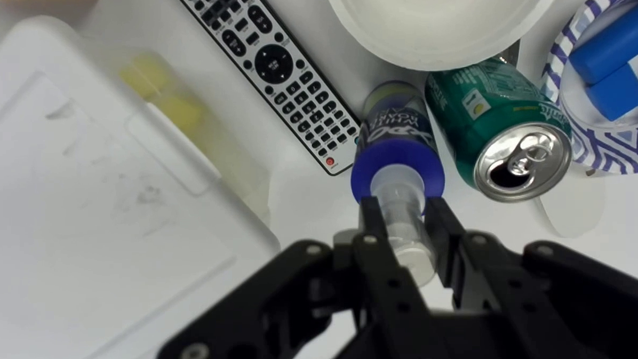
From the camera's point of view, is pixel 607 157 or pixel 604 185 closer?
pixel 607 157

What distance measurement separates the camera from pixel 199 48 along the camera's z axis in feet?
1.05

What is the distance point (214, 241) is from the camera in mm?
253

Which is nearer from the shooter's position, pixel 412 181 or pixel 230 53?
pixel 412 181

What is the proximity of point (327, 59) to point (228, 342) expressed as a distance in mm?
264

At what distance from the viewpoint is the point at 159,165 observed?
0.23 meters

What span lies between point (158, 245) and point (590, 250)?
389 mm

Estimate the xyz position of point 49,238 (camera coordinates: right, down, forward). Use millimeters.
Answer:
(-180, 39, 268)

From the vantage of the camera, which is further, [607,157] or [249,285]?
[607,157]

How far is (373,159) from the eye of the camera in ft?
0.68

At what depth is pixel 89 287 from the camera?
28.2 cm

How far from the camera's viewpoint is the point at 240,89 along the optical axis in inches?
13.06

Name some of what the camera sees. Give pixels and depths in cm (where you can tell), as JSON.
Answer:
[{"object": "white bowl", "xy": [445, 29], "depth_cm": 27.3}, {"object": "clear cap", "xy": [399, 184]}, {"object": "green can", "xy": [497, 125], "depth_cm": 20.9}, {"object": "remote control", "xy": [273, 67], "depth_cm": 29.9}, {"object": "bottle", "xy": [396, 147], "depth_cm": 20.3}]

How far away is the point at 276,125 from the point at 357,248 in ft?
0.77

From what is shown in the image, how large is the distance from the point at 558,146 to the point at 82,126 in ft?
0.88

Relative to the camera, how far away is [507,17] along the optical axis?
248 mm

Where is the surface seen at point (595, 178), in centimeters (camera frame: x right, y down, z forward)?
(24.7, 0.0, 34.2)

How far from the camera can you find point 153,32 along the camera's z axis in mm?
319
